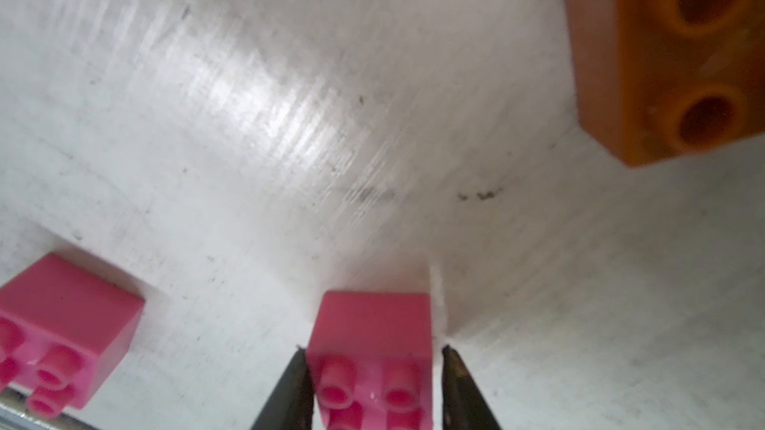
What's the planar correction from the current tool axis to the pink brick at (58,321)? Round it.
left 0.09 meters / up 0.01 meters

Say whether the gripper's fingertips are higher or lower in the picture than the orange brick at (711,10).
lower

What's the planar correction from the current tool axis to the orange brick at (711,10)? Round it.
right 0.05 meters / up 0.09 meters

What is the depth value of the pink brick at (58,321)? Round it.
approx. 0.09 meters

